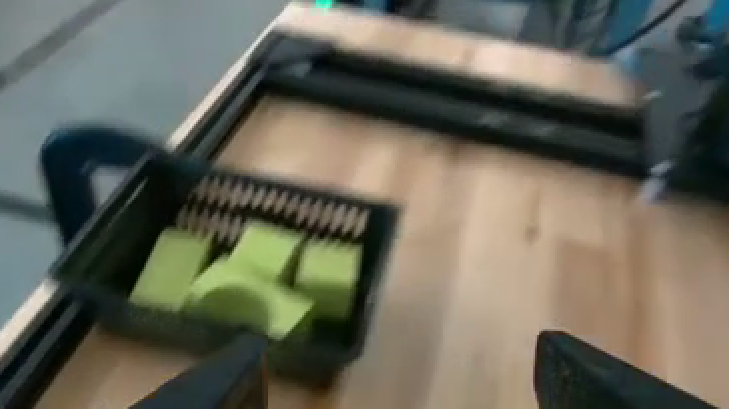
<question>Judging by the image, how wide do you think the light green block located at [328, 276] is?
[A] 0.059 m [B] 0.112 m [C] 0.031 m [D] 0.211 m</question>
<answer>C</answer>
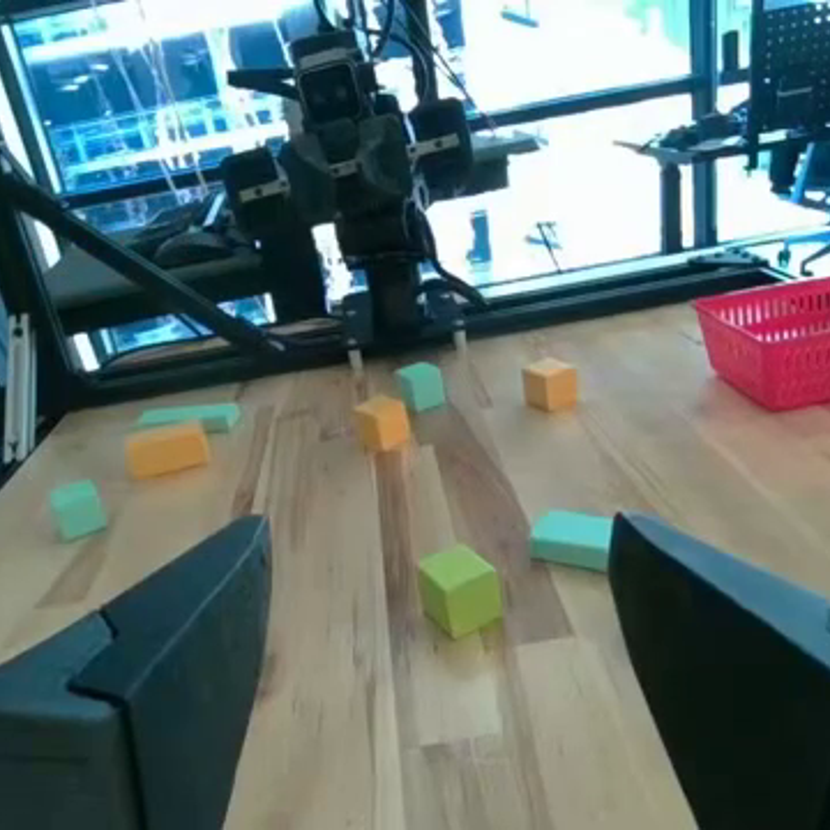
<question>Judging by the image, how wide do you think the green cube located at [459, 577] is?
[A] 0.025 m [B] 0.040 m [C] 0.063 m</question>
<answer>B</answer>
